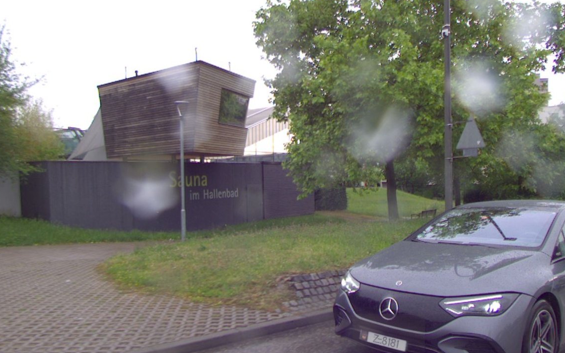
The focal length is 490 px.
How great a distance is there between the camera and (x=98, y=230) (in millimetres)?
17759

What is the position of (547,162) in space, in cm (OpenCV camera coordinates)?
(998, -51, 1868)

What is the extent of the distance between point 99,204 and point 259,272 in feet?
48.5

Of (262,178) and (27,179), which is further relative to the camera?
(262,178)

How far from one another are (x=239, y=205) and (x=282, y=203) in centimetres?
385

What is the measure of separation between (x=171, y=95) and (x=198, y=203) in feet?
18.2

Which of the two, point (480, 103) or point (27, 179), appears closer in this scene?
point (480, 103)

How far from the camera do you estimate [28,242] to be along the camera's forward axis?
582 inches

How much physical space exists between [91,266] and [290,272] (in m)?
4.81

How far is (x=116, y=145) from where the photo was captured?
24.1 meters

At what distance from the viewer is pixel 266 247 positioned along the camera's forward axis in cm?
917

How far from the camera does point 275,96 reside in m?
20.4

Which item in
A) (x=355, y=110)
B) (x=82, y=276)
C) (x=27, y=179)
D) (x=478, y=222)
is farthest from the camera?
(x=27, y=179)

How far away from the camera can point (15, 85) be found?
724 inches

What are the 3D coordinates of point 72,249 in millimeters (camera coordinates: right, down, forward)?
(-5791, 1959, 13475)

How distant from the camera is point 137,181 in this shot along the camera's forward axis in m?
21.6

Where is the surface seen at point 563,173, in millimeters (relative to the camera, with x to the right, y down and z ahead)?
(11119, -101, 19677)

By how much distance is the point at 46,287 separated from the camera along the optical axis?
24.4 feet

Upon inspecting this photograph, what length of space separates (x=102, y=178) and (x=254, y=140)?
4038cm

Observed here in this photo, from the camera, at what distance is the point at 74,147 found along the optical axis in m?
24.4

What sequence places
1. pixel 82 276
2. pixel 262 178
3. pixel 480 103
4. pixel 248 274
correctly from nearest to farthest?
pixel 248 274
pixel 82 276
pixel 480 103
pixel 262 178

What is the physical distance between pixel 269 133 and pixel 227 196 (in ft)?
121

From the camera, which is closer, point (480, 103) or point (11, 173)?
point (480, 103)
